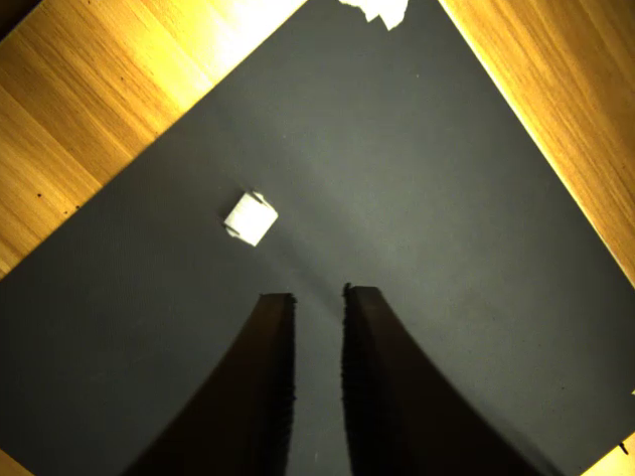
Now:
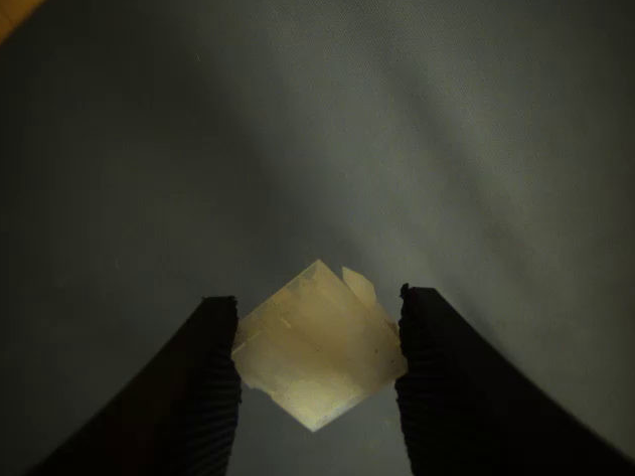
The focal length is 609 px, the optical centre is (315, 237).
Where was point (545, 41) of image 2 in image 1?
[389, 116]
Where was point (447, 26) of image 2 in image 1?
[331, 114]
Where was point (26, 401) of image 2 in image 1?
[95, 380]
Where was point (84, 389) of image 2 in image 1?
[132, 368]
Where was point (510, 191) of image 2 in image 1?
[386, 205]
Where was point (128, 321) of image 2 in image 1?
[158, 317]
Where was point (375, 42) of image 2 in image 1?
[291, 127]
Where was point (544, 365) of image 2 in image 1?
[429, 314]
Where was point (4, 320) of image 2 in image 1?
[77, 326]
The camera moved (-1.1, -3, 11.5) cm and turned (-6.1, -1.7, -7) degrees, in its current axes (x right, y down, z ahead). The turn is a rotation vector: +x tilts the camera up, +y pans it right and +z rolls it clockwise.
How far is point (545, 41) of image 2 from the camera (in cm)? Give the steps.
In image 1: (389, 116)
Lens distortion: small
Corrected for the turn = (389, 116) rotated by (6.1, 1.7, 7) degrees = (428, 58)
Shift in x = 428 - 545 = -117 px
Pixels from centre = 428 - 315 = 113 px
Depth = (focal length · move right - pixels from centre · move ahead) / shift = (609 · (-1.1) - 113 · 11.5) / (-117) = (-669.9 - 1299.5) / (-117) = -1969.4 / (-117) = 16.8 cm
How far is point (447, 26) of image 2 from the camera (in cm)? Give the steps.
In image 1: (331, 114)
Lens distortion: small
Corrected for the turn = (331, 114) rotated by (6.1, 1.7, 7) degrees = (369, 49)
Shift in x = 369 - 447 = -78 px
Pixels from centre = 369 - 315 = 54 px
Depth = (focal length · move right - pixels from centre · move ahead) / shift = (609 · (-1.1) - 54 · 11.5) / (-78) = (-669.9 - 621) / (-78) = -1290.9 / (-78) = 16.6 cm
